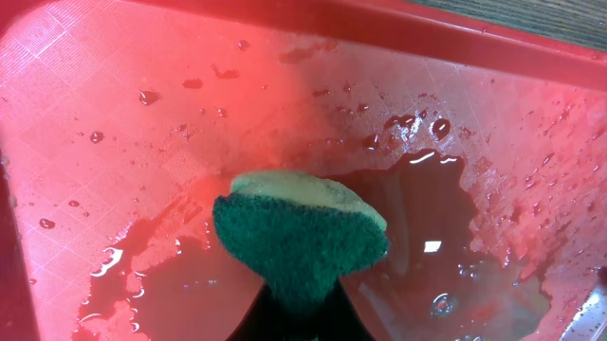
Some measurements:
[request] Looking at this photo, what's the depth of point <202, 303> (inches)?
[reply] Around 5.9 in.
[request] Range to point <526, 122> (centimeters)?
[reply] Around 16.3 cm.
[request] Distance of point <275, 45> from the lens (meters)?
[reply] Around 0.115 m.
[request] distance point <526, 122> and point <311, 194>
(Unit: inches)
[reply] Around 5.8 in.
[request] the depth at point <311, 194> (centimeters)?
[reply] Around 7.9 cm.
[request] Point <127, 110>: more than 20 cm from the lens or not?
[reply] No.
